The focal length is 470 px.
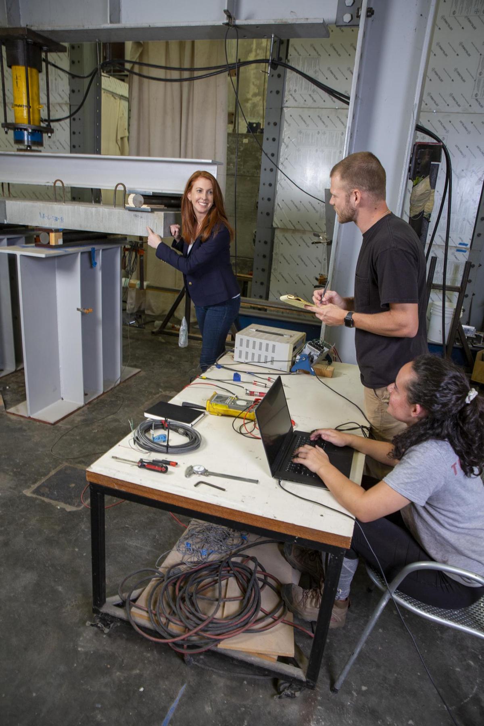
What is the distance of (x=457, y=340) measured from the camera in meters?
3.68

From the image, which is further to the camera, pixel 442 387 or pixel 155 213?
pixel 155 213

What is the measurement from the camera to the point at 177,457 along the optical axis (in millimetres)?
1347

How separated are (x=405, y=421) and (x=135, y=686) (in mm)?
1071

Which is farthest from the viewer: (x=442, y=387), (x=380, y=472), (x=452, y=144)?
(x=452, y=144)

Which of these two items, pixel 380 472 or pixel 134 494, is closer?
pixel 134 494

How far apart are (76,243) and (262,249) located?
203 cm

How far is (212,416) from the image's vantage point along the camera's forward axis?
162 centimetres

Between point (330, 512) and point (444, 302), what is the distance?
2273 millimetres

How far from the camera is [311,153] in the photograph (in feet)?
14.0

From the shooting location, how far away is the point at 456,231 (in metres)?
4.04

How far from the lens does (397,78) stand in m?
2.14

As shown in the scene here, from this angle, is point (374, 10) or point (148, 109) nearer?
point (374, 10)

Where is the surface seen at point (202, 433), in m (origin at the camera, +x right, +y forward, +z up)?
(-0.13, 1.49, -0.23)

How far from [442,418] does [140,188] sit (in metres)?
2.00

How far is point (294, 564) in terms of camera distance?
1665 mm

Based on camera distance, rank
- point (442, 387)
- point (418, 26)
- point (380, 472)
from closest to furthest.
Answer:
point (442, 387) → point (380, 472) → point (418, 26)

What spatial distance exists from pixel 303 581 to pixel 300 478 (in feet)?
1.79

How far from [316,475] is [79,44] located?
4239mm

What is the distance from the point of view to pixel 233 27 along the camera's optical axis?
7.63 ft

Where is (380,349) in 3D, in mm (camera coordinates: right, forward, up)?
(470, 1586, 47)

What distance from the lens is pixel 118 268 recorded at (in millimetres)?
3154

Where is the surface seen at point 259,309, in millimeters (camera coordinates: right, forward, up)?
(144, 3854, 439)
